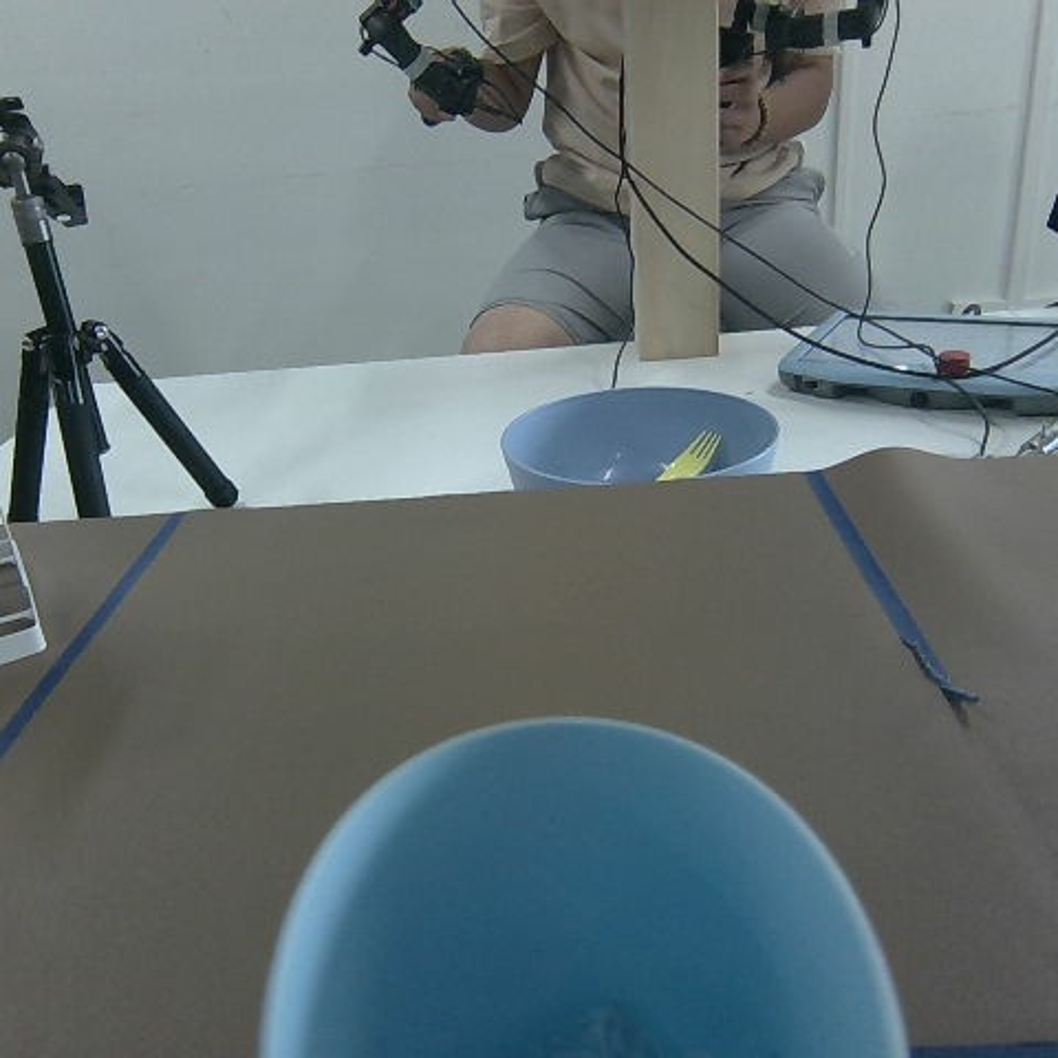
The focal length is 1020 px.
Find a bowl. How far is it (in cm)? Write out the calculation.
Position in the image: (609, 435)
Edges: (501, 444), (776, 426)
Size in the image = √((776 - 501)² + (444 - 426)²) = 276 px
Actual size ≈ 19.7 cm
Distance = focal length · actual size / size in the image = 1020 · 19.7 / 276 = 72.8 cm
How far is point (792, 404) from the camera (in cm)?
102.2
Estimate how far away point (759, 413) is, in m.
0.750
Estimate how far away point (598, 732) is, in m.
0.204
